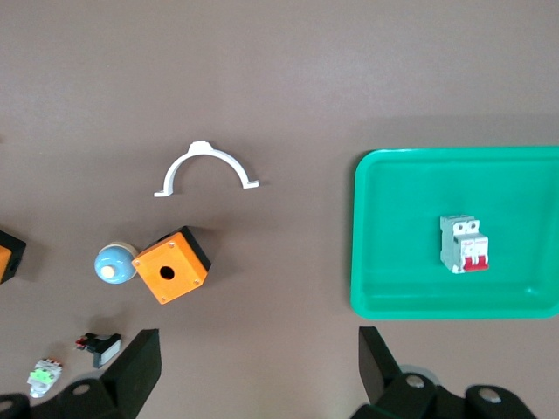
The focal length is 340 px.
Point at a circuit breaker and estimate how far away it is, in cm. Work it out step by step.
Location: (465, 253)
Edge pixels: (462, 215), (465, 271)
Apparent size = √((465 − 462)² + (271 − 215)²) = 56 px
Actual size ≈ 8.1 cm
Distance = focal length × actual size ÷ apparent size = 340 × 8.1 ÷ 56 = 49.2 cm
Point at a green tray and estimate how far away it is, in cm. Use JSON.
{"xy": [505, 187], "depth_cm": 48.7}
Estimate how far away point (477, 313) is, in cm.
52.2
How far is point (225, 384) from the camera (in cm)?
60.2
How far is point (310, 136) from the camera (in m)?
0.474
